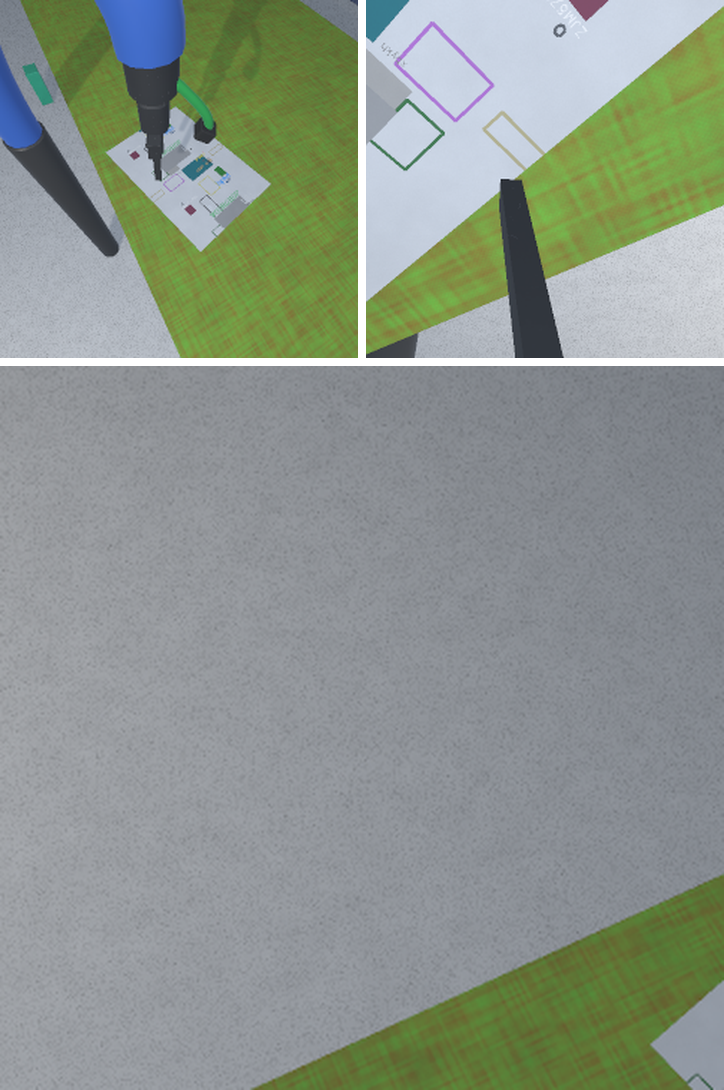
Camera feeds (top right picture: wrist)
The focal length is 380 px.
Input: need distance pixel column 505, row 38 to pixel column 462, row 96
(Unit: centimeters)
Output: 3.2 cm
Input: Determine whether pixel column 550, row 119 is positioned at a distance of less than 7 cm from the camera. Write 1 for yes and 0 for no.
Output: 0
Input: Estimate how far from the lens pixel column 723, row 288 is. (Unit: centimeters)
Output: I'd estimate 160.8 cm.
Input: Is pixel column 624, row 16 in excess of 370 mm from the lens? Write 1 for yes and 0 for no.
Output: 0
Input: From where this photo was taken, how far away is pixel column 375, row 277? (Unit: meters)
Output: Approximately 0.209 m.
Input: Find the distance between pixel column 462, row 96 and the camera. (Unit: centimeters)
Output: It's about 16.9 cm away.
